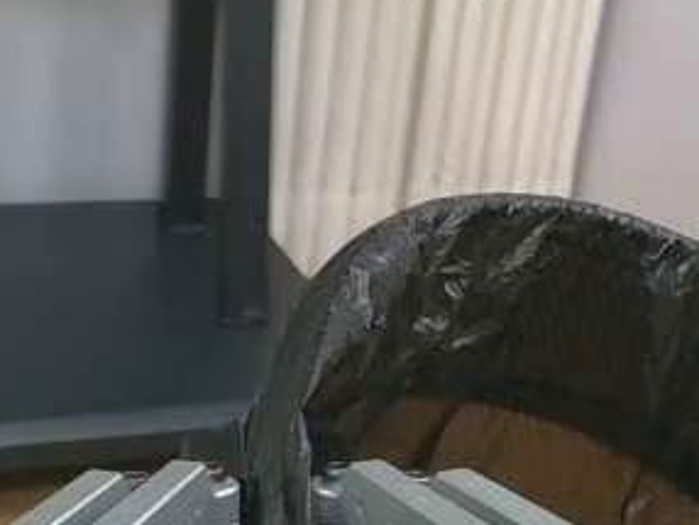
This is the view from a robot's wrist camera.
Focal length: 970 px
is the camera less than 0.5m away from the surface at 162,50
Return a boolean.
False

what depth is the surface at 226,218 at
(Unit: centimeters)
Around 78.0cm.

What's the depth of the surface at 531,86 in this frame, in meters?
Around 1.064m.

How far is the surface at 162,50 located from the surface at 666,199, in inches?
Around 21.9in.

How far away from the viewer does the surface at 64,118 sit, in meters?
Around 1.012m.

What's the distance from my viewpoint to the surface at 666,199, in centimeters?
Around 106.0cm.

